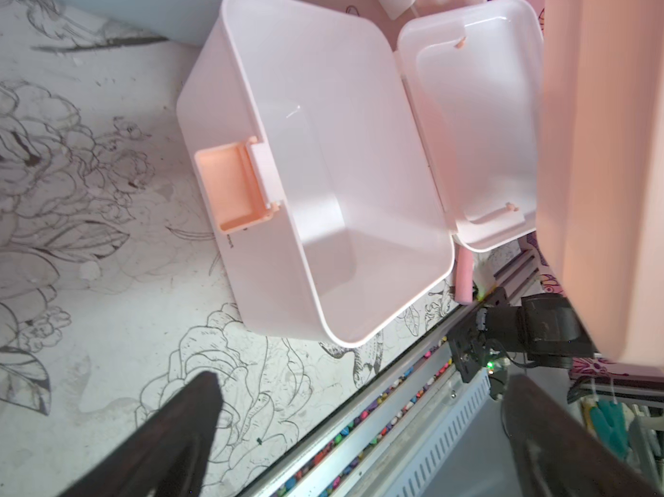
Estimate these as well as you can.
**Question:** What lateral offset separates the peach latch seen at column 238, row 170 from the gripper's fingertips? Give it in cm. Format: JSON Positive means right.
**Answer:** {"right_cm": -7.1}

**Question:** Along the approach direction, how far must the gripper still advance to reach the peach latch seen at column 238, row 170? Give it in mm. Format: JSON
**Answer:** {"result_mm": 109}

